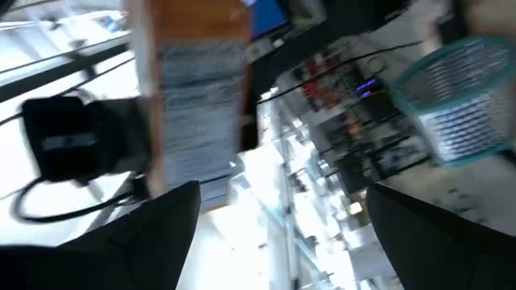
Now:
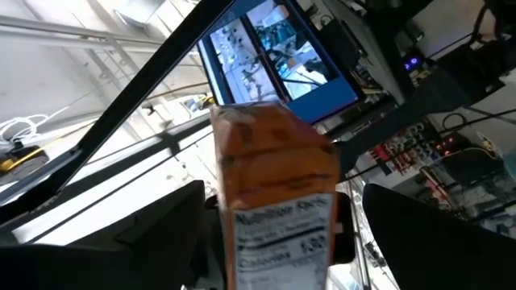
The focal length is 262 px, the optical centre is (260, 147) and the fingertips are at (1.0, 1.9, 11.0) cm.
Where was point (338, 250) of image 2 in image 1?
[246, 138]
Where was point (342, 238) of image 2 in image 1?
[250, 128]
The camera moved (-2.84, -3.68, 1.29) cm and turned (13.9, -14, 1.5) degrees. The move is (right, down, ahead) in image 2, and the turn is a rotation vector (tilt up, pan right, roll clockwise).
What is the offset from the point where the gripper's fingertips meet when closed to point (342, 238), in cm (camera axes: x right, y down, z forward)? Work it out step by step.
Same point in image 1: (250, 128)
Lens distortion: small
With the camera's turn undone = (250, 128) rotated by (-13.9, 14, -1.5) degrees = (316, 192)
Disparity in y = 192 - 238 = -46 px
Pixels from centre = 192 - 147 = 45 px
Depth = (focal length × move down - pixels from centre × move ahead) / disparity = (262 × (-3.68) - 45 × 1.29) / (-46) = (-964.16 - 58.05) / (-46) = -1022.21 / (-46) = 22.2 cm
Right of the camera = (x - centre x) × depth / focal length = (342 - 260) × 22.2 / 262 = 6.9 cm
Down from the camera = (y - centre y) × depth / focal length = (238 - 147) × 22.2 / 262 = 7.7 cm
Offset = (right, down, depth) - fingertips = (6.9, 7.7, 22.2) - (1.0, 1.9, 11.0) = (5.9, 5.8, 11.2) cm
Between the fingers? no
